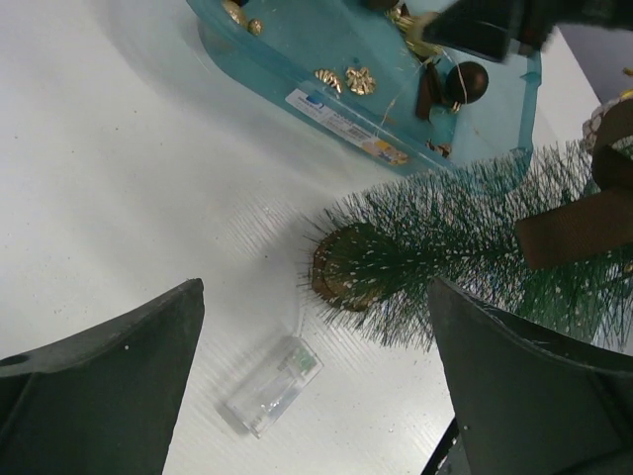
Query: What distance is the brown ball at (473,73) from the camera at (inches)? Number only.
Result: 17.1
Query: Please work out how wide the brown ball at (473,73) is. Measure in inches. Number only.
Result: 1.8
